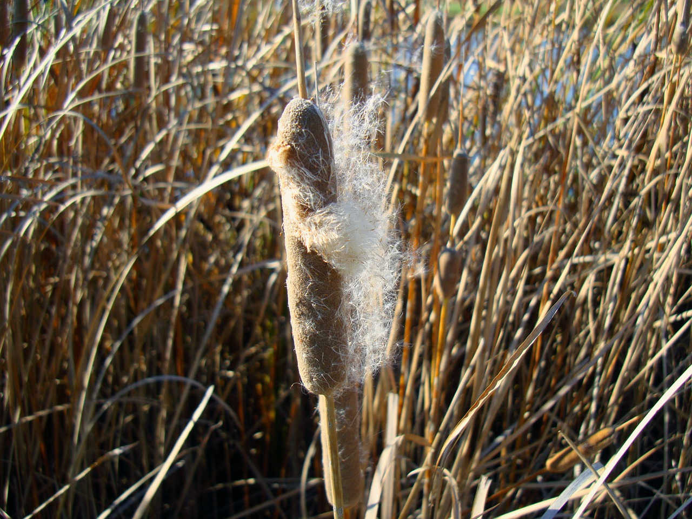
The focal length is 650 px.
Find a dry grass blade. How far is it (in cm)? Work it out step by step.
Pixel: (498, 379)
Endpoints: (436, 464), (567, 292)
Span in the image = sqrt((567 - 436)^2 + (464 - 292)^2) = 216 px
Real span ≈ 11.8 cm
Depth = focal length * real span / span in the image = 650 * 11.8 / 216 = 35.5 cm
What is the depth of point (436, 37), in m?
0.421
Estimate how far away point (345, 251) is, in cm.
30.4
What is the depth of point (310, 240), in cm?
30.3
